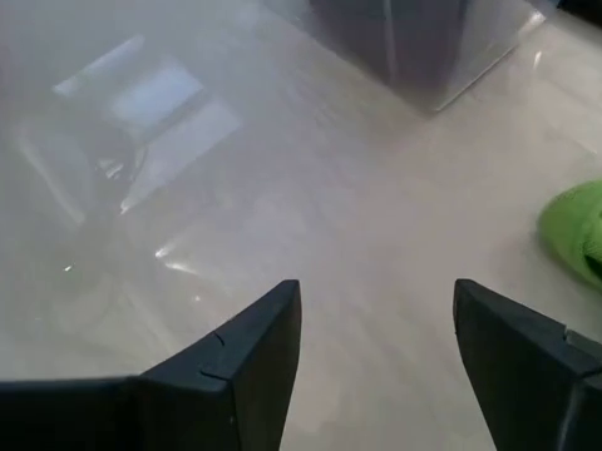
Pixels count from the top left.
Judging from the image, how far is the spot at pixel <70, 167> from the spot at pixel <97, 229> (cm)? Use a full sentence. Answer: The spot at pixel <97, 229> lies at a distance from the spot at pixel <70, 167> of about 6.0cm.
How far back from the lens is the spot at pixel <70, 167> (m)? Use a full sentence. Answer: From the viewpoint of this photo, the spot at pixel <70, 167> is 0.299m away.
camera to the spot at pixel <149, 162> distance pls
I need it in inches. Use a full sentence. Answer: Looking through the camera, the spot at pixel <149, 162> is about 11.4in away.
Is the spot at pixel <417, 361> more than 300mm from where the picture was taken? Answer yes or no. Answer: no
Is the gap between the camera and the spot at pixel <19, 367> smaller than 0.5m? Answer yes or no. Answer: yes
